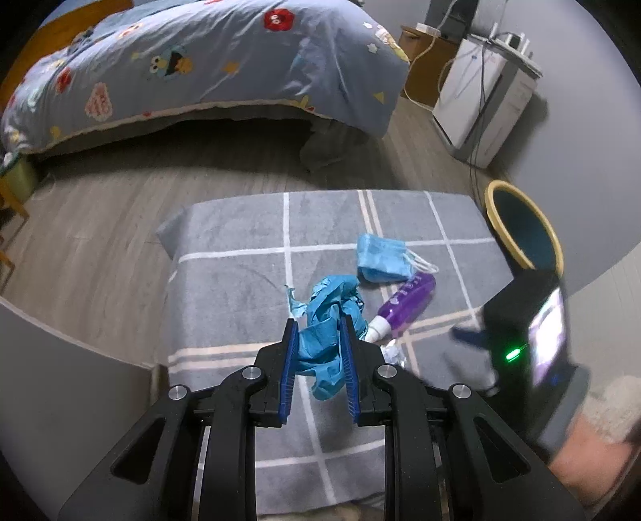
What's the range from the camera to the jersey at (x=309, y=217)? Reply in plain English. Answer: No jersey in view, so I can't say.
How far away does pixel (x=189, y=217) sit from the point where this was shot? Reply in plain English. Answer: By my estimate, pixel (x=189, y=217) is 12.2 inches from the camera.
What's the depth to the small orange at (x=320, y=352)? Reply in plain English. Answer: I can't tell, because I don't see any small orange.
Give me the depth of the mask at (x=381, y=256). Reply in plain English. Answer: The scene depth at the mask at (x=381, y=256) is 11.8 inches.
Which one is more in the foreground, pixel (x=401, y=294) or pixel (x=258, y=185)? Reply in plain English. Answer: Of pixel (x=258, y=185) and pixel (x=401, y=294), the one nearer the lens is pixel (x=401, y=294).
